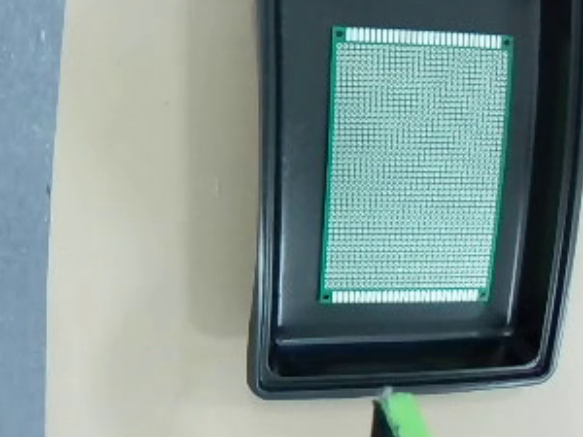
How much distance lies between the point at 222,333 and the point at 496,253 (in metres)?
0.129

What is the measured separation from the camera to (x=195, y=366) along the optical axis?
1.030 ft

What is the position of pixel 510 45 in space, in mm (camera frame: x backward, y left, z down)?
(-286, -95, -73)

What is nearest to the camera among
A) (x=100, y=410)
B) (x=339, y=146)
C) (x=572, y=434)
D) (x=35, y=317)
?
(x=339, y=146)

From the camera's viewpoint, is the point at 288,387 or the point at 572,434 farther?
the point at 572,434

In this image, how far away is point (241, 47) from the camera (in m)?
0.277

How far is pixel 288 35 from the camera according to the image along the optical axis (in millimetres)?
275

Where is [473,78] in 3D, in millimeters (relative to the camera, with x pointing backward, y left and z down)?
(-289, -78, -58)

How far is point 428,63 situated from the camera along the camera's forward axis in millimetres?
285

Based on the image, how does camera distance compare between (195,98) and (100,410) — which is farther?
(100,410)

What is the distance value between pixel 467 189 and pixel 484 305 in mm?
57

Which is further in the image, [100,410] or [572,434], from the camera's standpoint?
[572,434]

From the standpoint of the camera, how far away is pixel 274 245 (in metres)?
0.274

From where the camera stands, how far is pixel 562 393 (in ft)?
1.122

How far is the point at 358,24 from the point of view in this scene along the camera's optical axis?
277mm

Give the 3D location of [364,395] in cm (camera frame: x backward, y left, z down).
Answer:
(-29.7, -3.3, 7.6)

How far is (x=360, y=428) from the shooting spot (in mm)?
333

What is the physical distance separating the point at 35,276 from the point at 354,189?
1038 mm

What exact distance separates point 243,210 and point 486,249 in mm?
112

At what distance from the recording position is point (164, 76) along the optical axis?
27.6cm

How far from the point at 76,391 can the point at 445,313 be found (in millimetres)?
176

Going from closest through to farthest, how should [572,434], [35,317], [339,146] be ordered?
[339,146], [572,434], [35,317]
